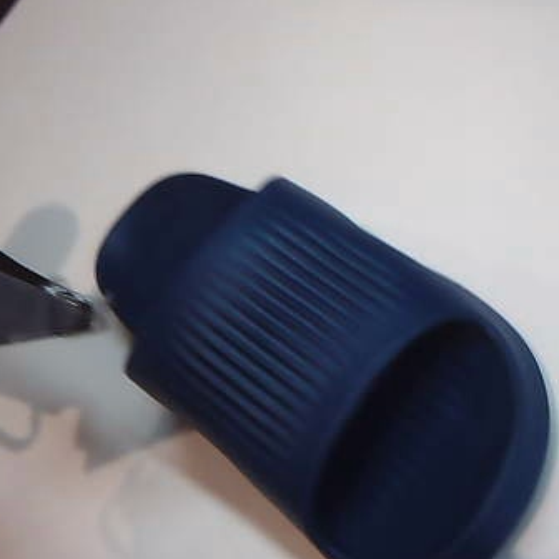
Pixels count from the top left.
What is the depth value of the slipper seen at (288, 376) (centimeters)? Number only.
25.6
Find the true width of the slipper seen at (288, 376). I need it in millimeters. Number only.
98
